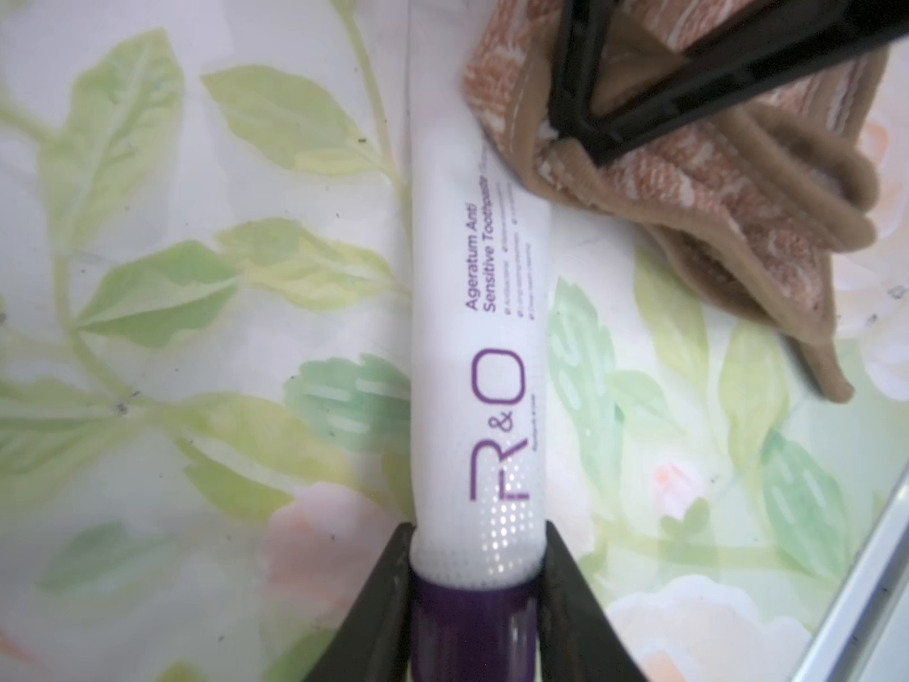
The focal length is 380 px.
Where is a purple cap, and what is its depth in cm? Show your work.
Position in the image: (474, 626)
Edge pixels: (410, 627), (537, 630)
Apparent size = √((537 − 410)² + (630 − 627)²) = 127 px
Real size ≈ 2.5 cm
Depth = focal length × real size / apparent size = 380 × 2.5 / 127 = 7.5 cm
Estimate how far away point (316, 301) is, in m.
0.098
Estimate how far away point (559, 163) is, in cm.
9.9
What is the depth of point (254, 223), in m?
0.098
